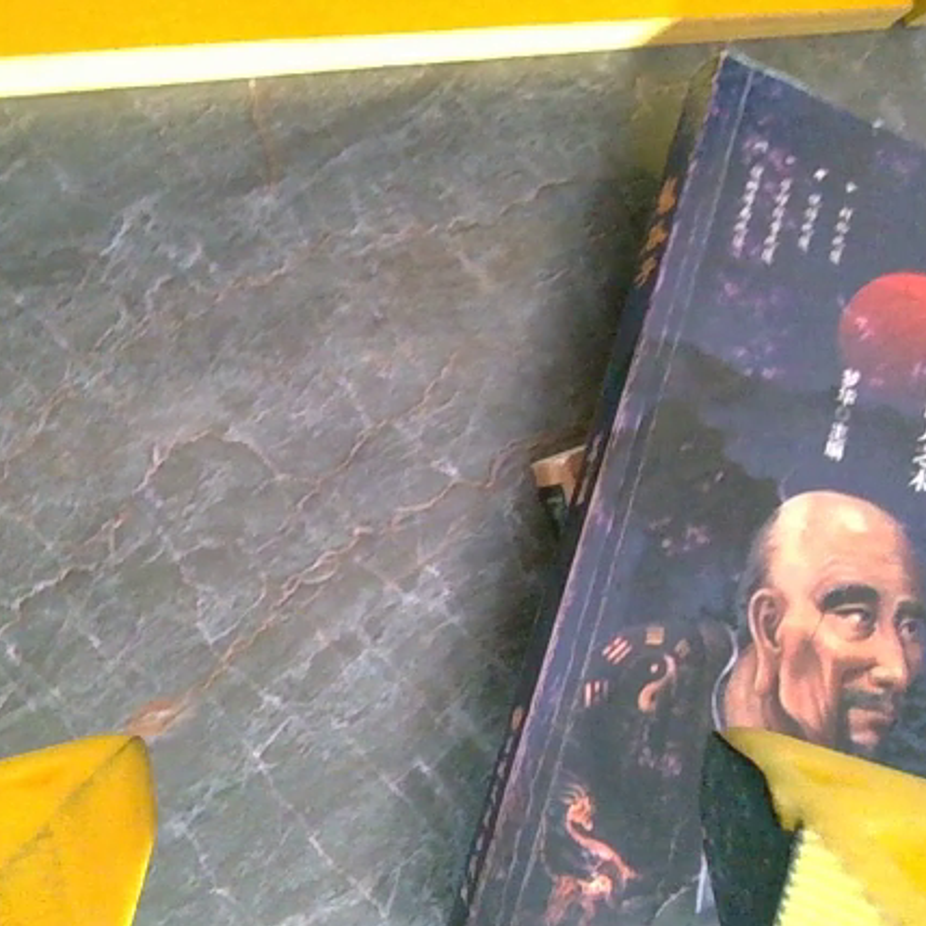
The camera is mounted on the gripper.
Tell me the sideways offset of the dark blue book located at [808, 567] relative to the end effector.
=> 8.7 centimeters right
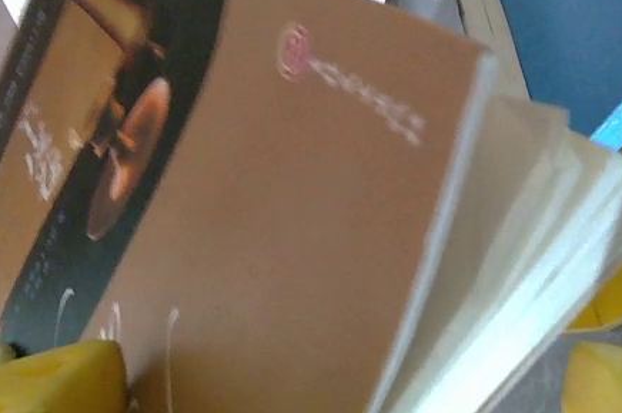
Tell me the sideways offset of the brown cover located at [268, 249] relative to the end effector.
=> 1.1 centimeters left
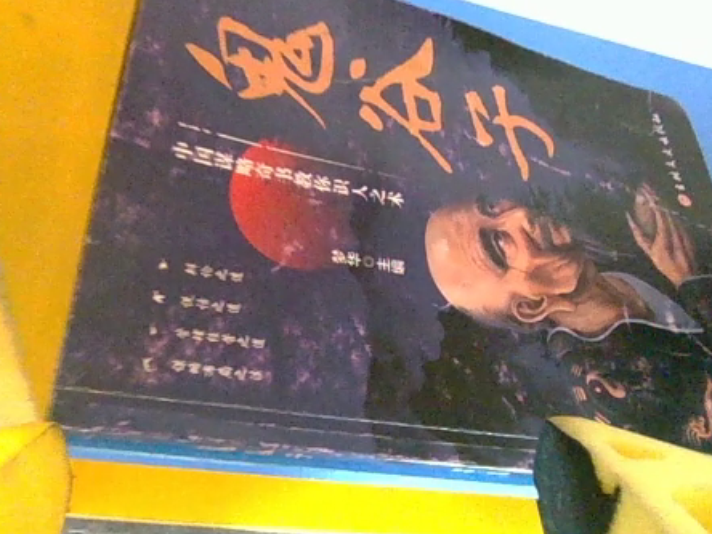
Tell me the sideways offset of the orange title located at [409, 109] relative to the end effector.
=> 3.5 centimeters right
